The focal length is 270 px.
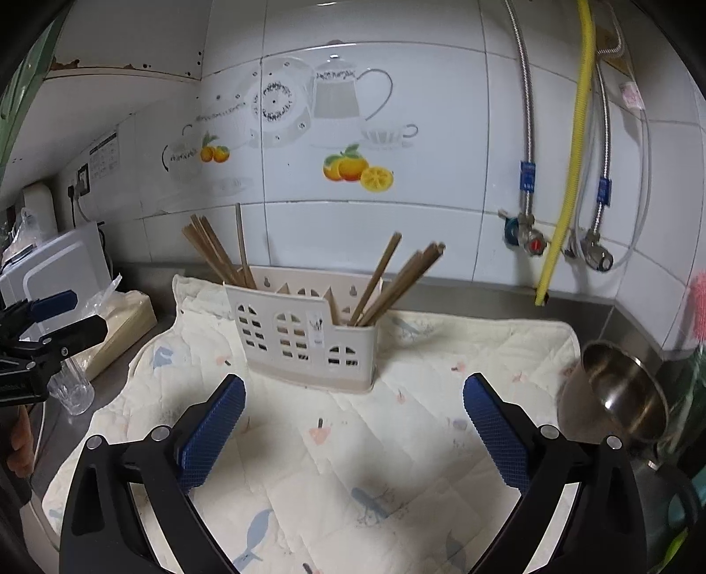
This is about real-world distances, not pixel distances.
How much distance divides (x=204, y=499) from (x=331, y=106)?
506mm

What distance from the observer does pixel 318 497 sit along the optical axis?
0.217 m

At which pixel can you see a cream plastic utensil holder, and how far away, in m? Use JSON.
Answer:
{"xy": [305, 333], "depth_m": 0.312}

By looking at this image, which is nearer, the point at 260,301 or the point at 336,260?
the point at 260,301

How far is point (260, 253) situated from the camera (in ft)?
1.440

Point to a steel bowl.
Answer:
(618, 397)

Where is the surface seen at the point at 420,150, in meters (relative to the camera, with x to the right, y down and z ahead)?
(0.092, -0.202, 0.318)

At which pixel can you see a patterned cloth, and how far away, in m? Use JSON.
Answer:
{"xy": [353, 441], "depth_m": 0.280}

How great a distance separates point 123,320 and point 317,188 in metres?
0.458

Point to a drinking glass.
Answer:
(73, 390)

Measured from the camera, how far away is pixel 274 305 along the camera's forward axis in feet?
0.990

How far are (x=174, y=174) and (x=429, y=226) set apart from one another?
461 mm

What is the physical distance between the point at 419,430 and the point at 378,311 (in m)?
0.153

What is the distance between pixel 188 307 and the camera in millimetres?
464

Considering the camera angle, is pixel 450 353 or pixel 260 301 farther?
pixel 450 353

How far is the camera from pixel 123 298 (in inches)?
17.26

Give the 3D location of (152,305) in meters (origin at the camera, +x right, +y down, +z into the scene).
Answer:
(-0.437, 0.012, 0.477)

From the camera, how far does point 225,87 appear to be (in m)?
0.303

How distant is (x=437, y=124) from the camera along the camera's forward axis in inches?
11.62

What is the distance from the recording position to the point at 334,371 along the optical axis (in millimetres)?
336

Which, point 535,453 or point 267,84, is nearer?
point 535,453
